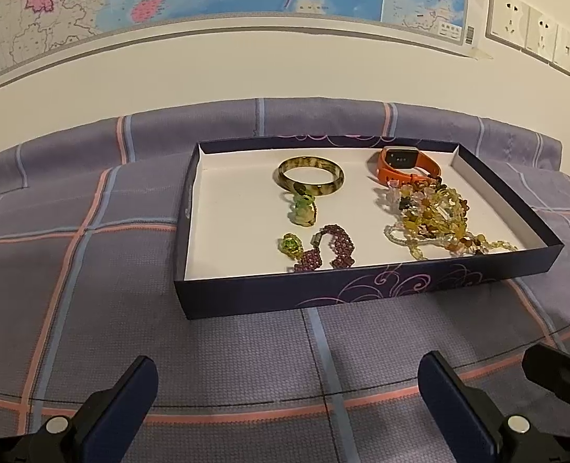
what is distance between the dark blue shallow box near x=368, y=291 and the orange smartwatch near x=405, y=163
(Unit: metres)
Approximately 0.198 meters.
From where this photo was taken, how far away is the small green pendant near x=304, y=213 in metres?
Approximately 0.241 meters.
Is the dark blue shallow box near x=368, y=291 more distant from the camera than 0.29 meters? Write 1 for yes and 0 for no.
0
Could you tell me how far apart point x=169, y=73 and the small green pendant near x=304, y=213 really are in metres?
Approximately 0.258 meters.
